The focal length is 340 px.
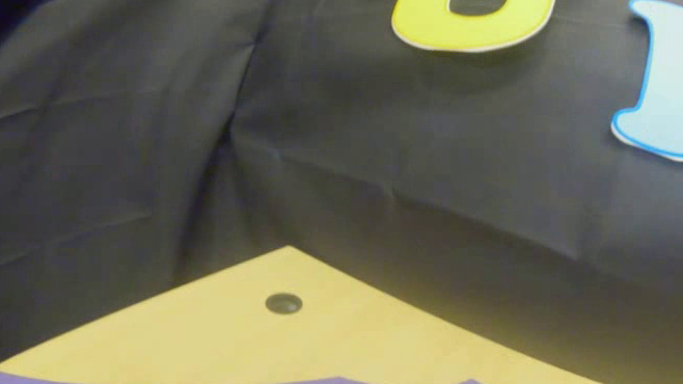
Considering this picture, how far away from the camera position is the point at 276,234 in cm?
73.8

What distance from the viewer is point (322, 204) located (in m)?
0.624

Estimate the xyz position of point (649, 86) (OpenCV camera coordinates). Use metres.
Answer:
(0.348, -0.182, 0.260)

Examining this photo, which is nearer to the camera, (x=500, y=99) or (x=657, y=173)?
(x=657, y=173)

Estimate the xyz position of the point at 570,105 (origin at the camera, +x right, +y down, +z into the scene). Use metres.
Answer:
(0.271, -0.143, 0.337)

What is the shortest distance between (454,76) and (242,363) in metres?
0.508

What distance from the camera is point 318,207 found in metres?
0.633

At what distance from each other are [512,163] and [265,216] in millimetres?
550

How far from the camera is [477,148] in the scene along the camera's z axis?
0.422 meters

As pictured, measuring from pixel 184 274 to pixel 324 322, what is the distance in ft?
2.553

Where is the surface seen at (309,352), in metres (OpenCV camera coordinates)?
(-0.046, 0.209, 0.352)

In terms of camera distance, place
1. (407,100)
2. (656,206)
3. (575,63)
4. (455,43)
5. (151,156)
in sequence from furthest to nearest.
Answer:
(151,156) > (407,100) > (455,43) > (575,63) > (656,206)

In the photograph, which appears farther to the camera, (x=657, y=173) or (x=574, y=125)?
(x=574, y=125)

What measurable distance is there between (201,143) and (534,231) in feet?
2.899

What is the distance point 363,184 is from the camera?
0.553 meters

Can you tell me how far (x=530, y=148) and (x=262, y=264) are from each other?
1.558ft

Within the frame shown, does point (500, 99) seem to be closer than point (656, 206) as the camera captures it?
No

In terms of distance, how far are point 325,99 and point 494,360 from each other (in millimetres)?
574

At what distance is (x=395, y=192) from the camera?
1.675 feet

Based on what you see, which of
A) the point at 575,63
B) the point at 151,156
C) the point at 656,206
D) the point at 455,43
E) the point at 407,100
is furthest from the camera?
the point at 151,156

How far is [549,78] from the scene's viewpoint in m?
0.356

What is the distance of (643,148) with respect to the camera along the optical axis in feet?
0.885

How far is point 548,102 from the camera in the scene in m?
0.357
